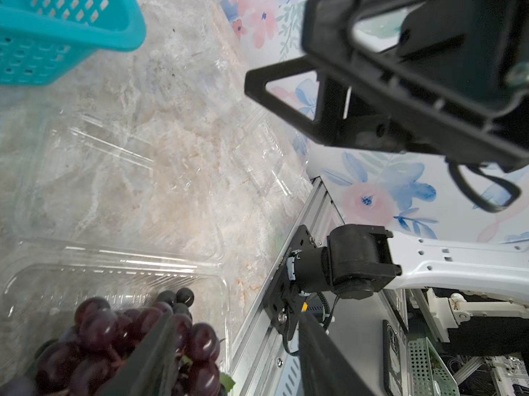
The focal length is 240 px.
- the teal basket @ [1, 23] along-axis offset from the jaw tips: 7.6 centimeters
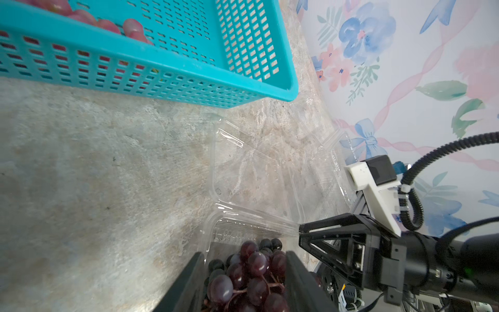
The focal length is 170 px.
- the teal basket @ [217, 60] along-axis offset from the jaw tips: 25.7 centimeters
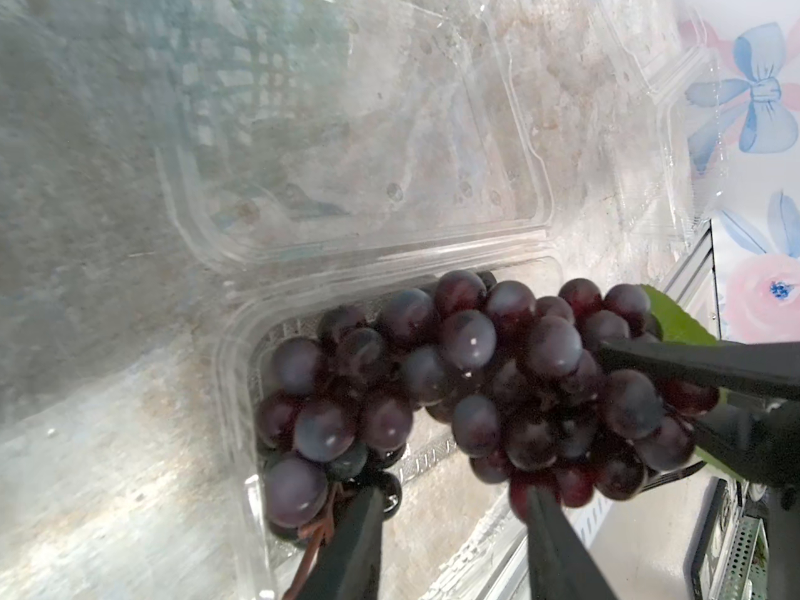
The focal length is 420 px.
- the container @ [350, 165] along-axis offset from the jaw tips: 12.9 centimeters
